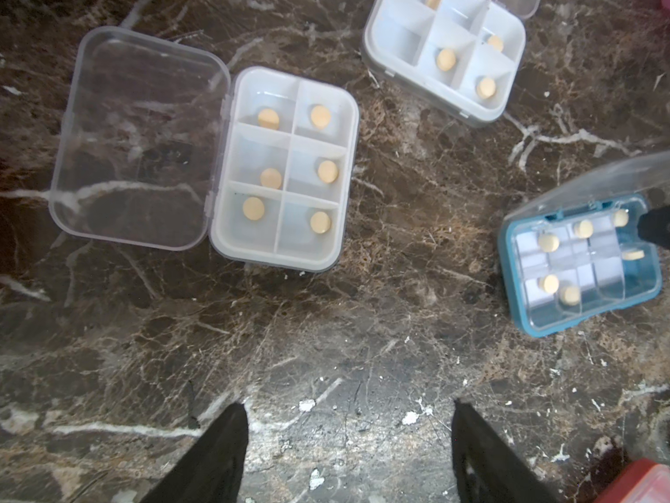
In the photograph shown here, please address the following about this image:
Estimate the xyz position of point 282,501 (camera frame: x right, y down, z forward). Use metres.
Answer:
(-0.029, 0.130, 0.165)

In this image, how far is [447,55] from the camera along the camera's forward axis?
0.593 feet

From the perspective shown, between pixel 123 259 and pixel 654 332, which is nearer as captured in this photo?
pixel 123 259

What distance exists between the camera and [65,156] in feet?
0.512

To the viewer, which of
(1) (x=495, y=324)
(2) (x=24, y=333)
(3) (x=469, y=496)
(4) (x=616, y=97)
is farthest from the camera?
(4) (x=616, y=97)

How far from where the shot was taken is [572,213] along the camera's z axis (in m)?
0.180

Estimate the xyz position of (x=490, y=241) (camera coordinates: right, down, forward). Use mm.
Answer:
(102, -6, 190)

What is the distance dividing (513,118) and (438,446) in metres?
0.205

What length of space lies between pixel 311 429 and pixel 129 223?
0.471 ft

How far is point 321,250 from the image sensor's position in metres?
0.164

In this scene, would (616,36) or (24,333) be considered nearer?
(24,333)

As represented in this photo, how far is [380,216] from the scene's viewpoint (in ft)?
0.589

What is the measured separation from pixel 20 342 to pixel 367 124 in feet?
0.686

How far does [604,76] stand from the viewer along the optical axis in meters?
0.208

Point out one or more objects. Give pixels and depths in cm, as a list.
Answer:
- blue pillbox (579, 281): 18.0 cm

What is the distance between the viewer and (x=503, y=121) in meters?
0.194

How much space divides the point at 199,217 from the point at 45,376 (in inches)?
4.03

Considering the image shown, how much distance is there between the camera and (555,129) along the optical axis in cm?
20.0
